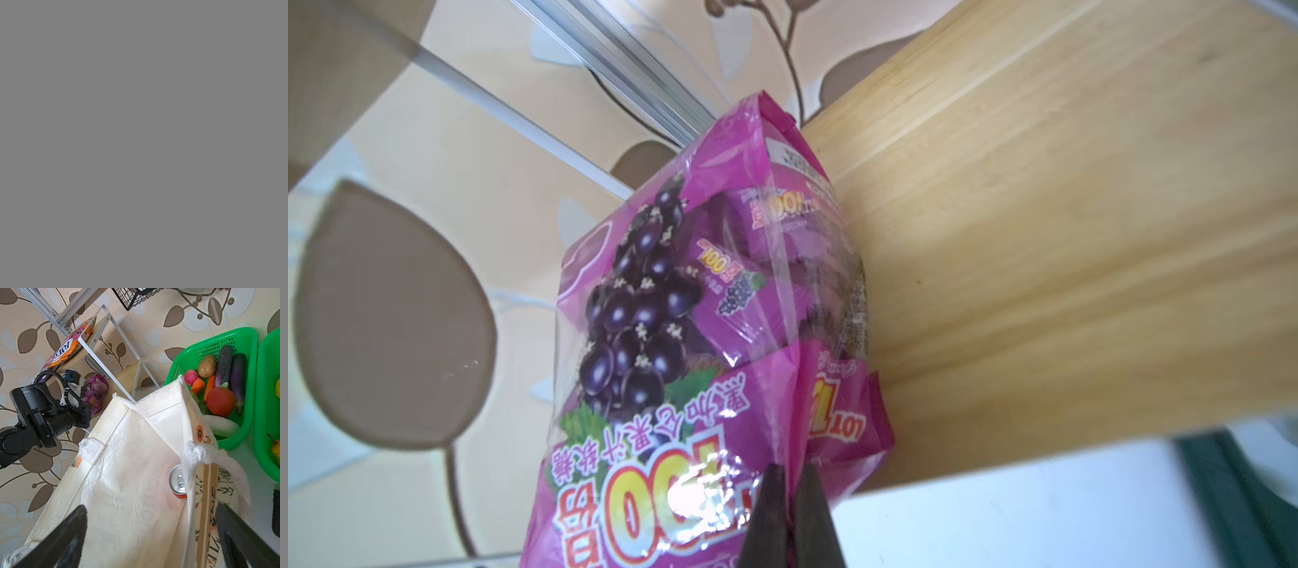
Does the tote seen at (128, 457) appear on the left or right relative to the tool tip?
Answer: Left
Looking down the gripper's axis, how far ahead of the tips is the tote seen at (128, 457)?
Answer: ~6.5 inches
